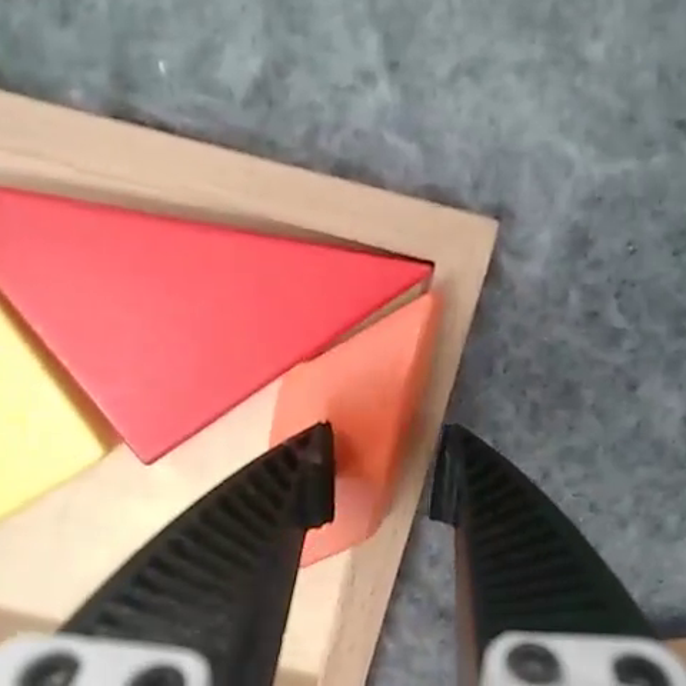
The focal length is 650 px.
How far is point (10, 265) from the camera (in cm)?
12.3
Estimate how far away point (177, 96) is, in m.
0.126
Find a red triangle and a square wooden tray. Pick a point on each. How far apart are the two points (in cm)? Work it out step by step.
Red triangle: pixel (169, 317), depth ≈ 12.6 cm
Square wooden tray: pixel (26, 572), depth ≈ 14.6 cm
Offset in the image plane ≈ 6.8 cm
Depth offset = 14.6 − 12.6 = 2.0 cm
Distance = √(offset in the image plane² + depth offset²) = √(6.8² + 2.0²) = 7.1 cm
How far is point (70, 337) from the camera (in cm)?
12.7
